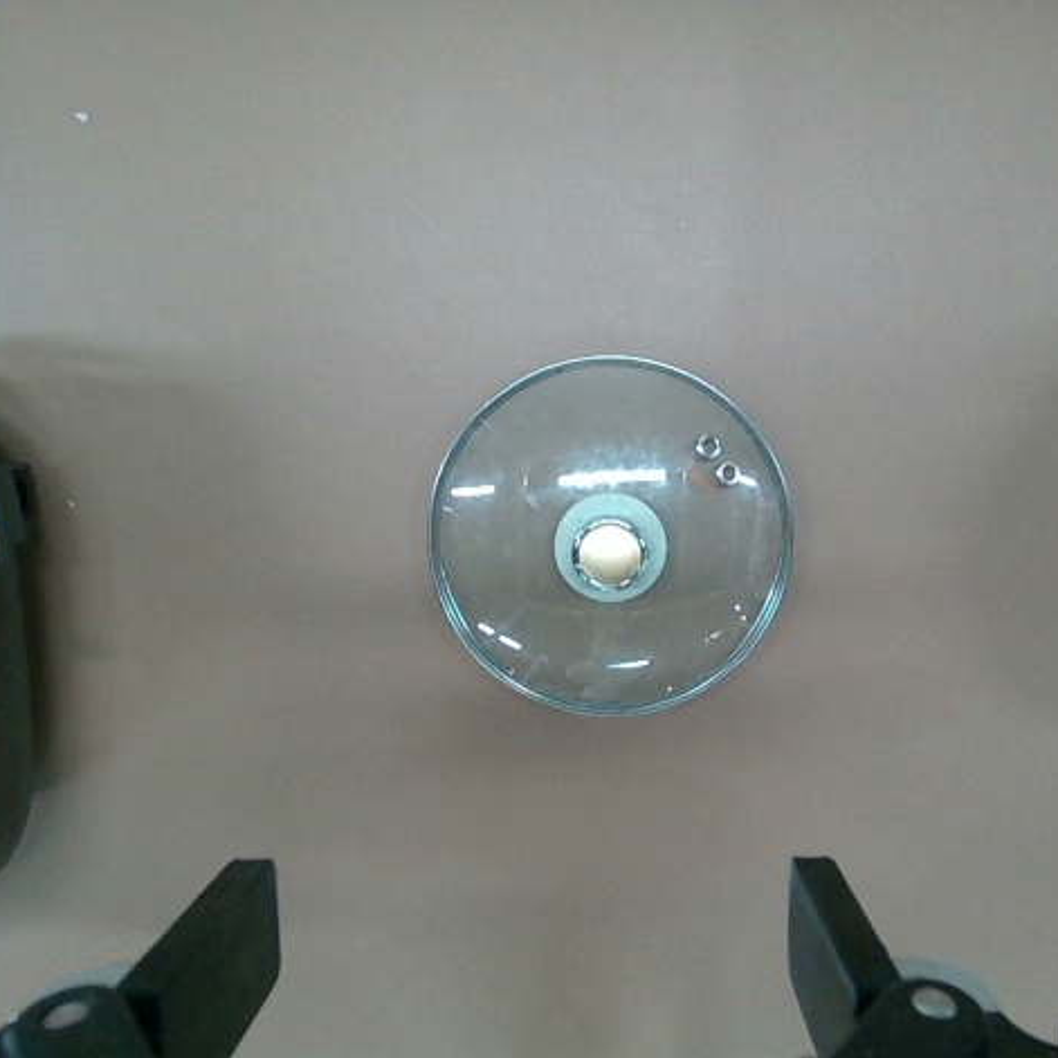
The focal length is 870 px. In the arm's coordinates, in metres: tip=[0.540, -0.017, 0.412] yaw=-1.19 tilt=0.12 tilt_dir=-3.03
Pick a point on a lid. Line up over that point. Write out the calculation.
Lid: at (612, 526)
Where the gripper would land: (592, 531)
Error right in the image ≈ 0.012 m
Error up in the image ≈ 0.003 m
Image right, in the arm's axes = (cos(yaw), sin(yaw)) = (cos(-1.19), sin(-1.19)) = (0.372, -0.928)
Image up, in the arm's axes = (-sin(yaw), cos(yaw)) = (0.928, 0.372)
Move = error right · image right + error up · image up = 0.012 · (0.372, -0.928) + 0.003 · (0.928, 0.372) = (0.007, -0.010) m
Target = tip + move = (0.540, -0.017) + (0.007, -0.010) = (0.547, -0.027) m
Length of the move = √(0.007² + (-0.010)²) = 0.012 m
Lined up before the move (within 0.02 m)? 0.012 < 0.02, so yes
